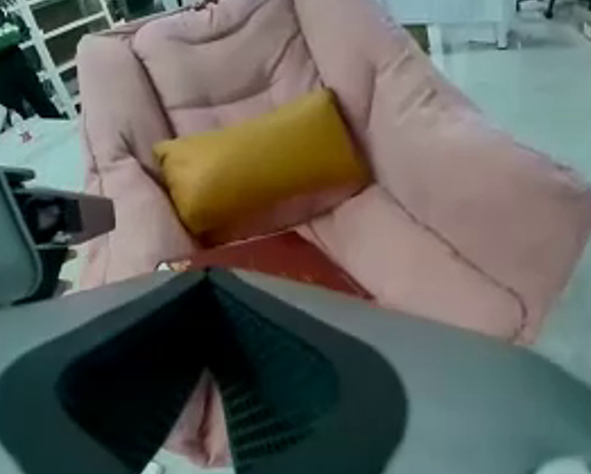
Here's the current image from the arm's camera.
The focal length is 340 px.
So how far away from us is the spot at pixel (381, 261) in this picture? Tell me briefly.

The camera is separated from the spot at pixel (381, 261) by 0.567 m.

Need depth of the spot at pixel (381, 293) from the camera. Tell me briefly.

In this image, the depth of the spot at pixel (381, 293) is roughly 0.540 m.

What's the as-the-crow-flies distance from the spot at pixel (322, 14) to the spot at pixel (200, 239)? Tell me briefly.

Going straight from the spot at pixel (322, 14) to the spot at pixel (200, 239) covers 0.496 m.

